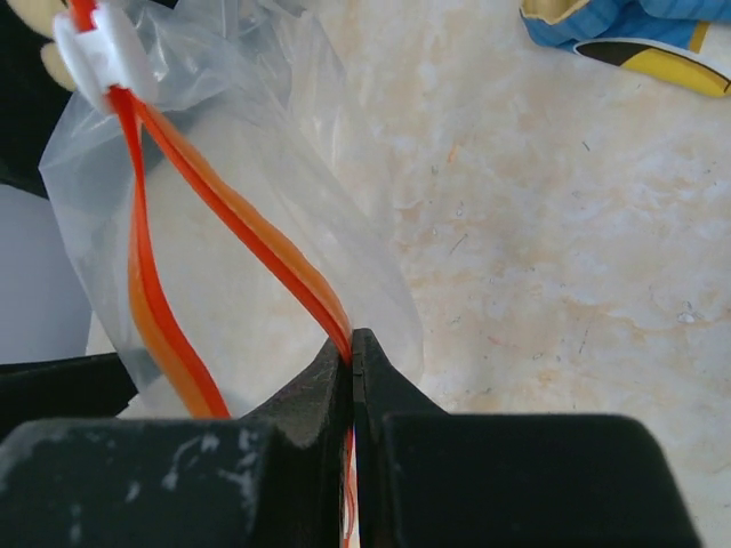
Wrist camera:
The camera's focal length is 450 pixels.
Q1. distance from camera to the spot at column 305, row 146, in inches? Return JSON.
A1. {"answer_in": 15.9}

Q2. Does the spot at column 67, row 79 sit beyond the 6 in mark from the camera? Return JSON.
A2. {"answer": true}

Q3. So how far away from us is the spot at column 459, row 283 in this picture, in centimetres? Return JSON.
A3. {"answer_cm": 32.6}

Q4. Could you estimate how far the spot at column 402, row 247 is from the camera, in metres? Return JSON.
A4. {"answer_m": 0.353}

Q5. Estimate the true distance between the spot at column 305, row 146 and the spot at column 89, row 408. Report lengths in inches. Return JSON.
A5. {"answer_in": 11.4}

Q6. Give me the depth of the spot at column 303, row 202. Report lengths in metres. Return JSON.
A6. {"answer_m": 0.401}

